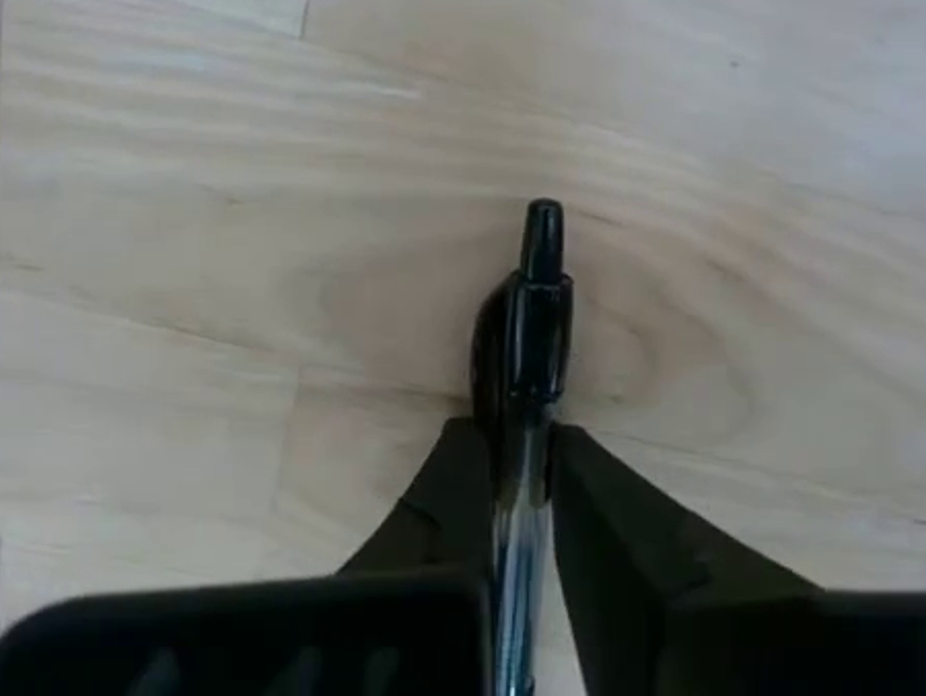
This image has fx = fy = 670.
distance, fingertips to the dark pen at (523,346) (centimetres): 2.0
